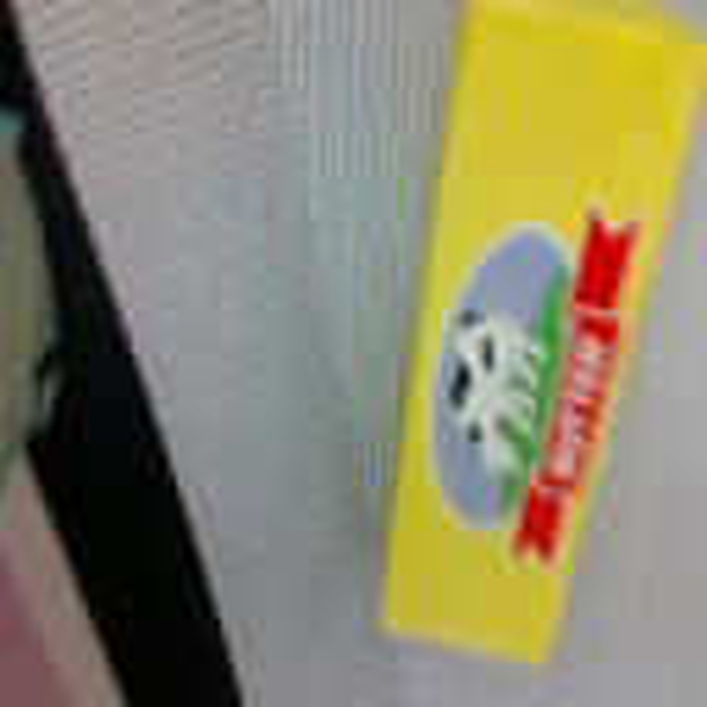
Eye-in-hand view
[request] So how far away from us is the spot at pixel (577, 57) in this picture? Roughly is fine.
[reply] 0.11 metres
